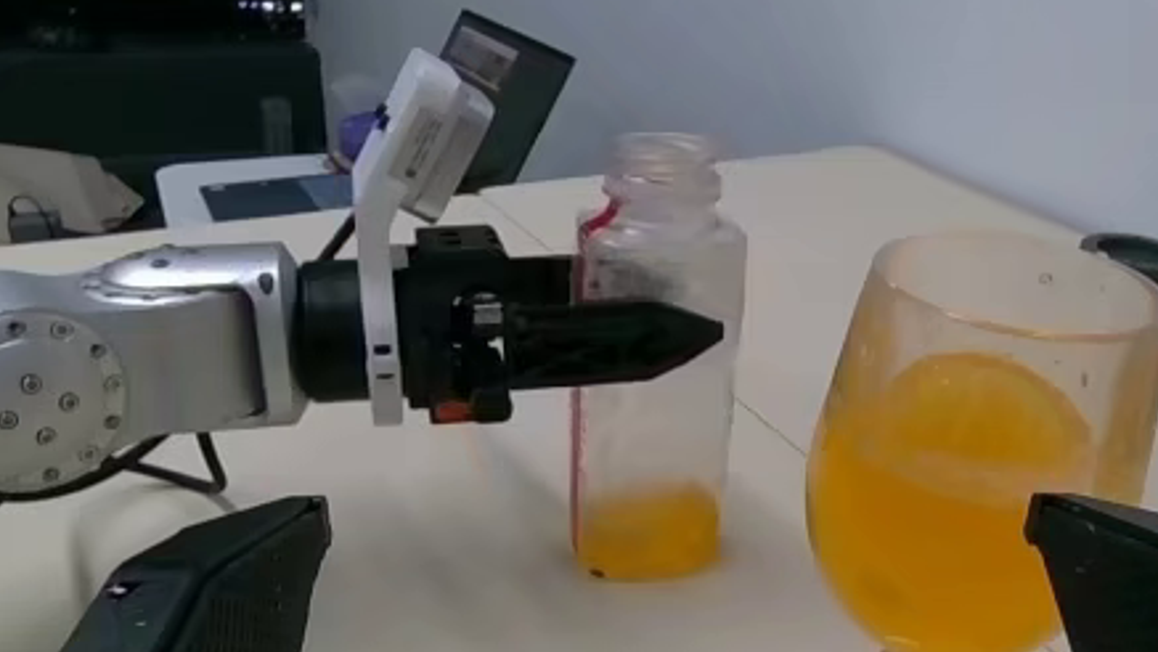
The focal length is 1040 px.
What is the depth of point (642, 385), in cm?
36.3
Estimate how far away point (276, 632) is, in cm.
8.8
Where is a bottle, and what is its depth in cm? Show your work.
Location: (655, 398)
Edge pixels: (651, 579), (664, 134)
Size in pixels = √((664 − 651)² + (579 − 134)²) = 445 px
Real size ≈ 16.7 cm
Distance = focal length × real size ÷ size in pixels = 1040 × 16.7 ÷ 445 = 39.0 cm
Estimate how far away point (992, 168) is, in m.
0.815
